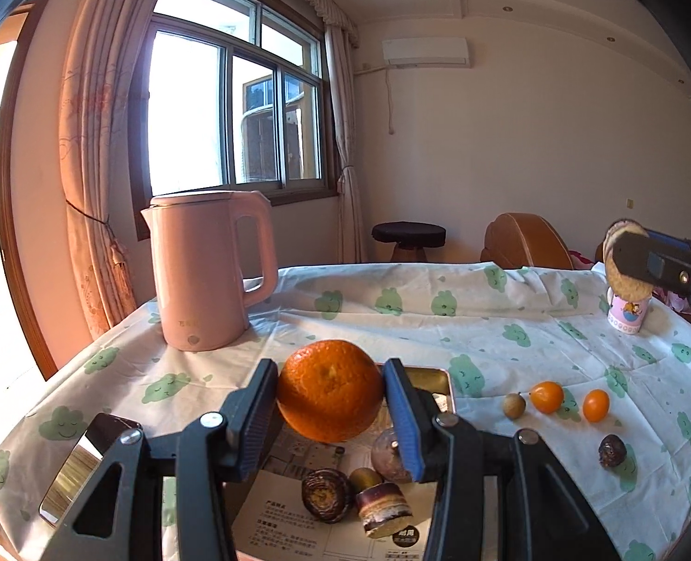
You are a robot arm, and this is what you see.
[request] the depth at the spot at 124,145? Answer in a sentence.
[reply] The spot at 124,145 lies at roughly 69.9 centimetres from the camera.
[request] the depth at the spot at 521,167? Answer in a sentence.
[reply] The spot at 521,167 lies at roughly 201.8 centimetres from the camera.
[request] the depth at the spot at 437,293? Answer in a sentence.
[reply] The spot at 437,293 lies at roughly 45.6 centimetres from the camera.
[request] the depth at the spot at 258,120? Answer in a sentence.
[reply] The spot at 258,120 lies at roughly 155.6 centimetres from the camera.
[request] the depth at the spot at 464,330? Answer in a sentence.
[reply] The spot at 464,330 lies at roughly 39.7 centimetres from the camera.
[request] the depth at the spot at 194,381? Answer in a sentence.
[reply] The spot at 194,381 lies at roughly 29.0 centimetres from the camera.
